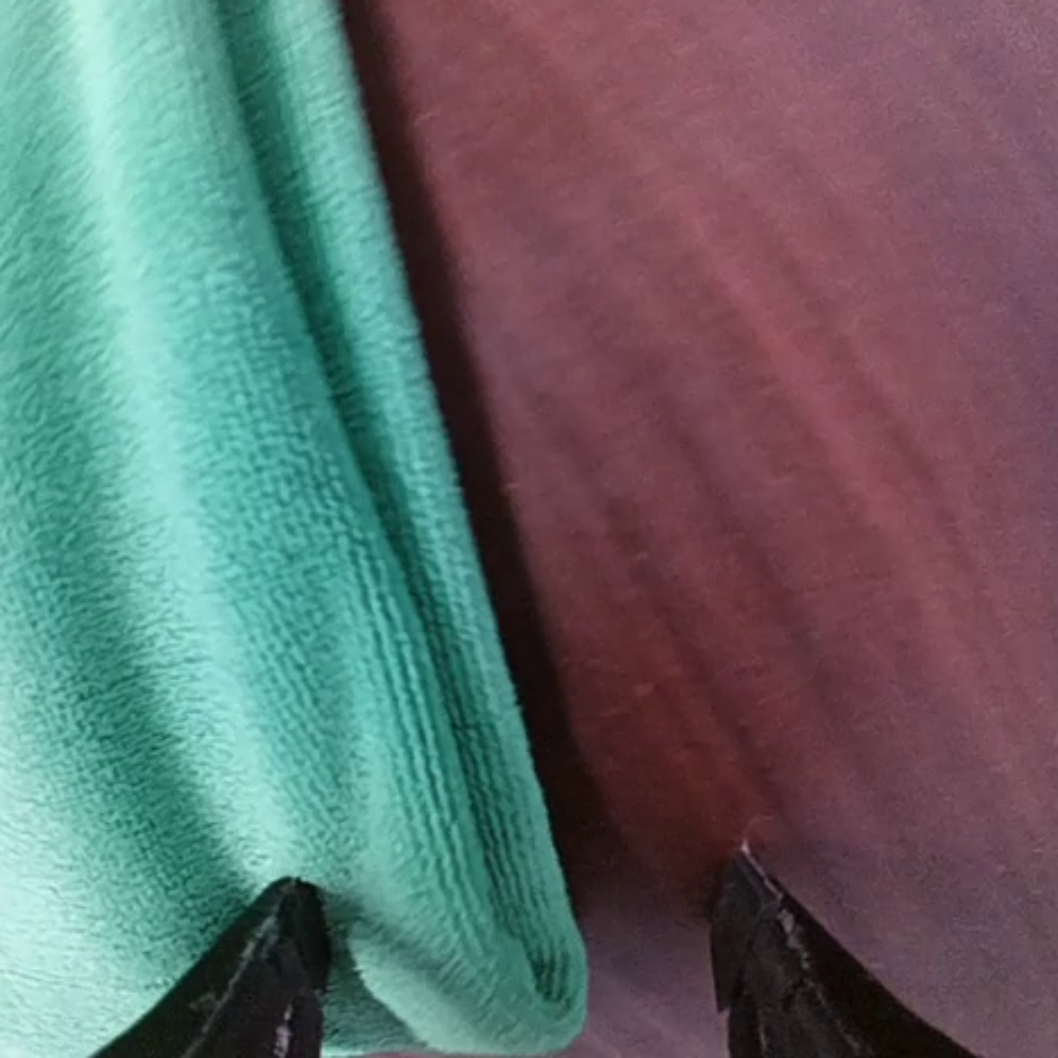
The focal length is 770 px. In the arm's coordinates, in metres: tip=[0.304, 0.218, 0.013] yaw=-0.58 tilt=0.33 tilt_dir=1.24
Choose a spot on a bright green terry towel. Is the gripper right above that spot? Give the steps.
Bright green terry towel: pixel (139, 651)
Going straight down, the gripper lands at: (522, 921)
Error right in the image ~ -0.046 m
Error up in the image ~ 0.039 m
Image right, in the arm's axes = (cos(yaw), sin(yaw)) = (cos(-0.58), sin(-0.58)) = (0.836, -0.548)
Image up, in the arm's axes = (-sin(yaw), cos(yaw)) = (0.548, 0.836)
Move = error right * image right + error up * image up = -0.046 * (0.836, -0.548) + 0.039 * (0.548, 0.836) = (-0.017, 0.058) m
Goal = tip + move = (0.304, 0.218) + (-0.017, 0.058) = (0.287, 0.276) m
Distance to move = sqrt((-0.017)**2 + 0.058**2) = 0.060 m
Lined up (within 0.02 m)? 0.060 >= 0.02, so no
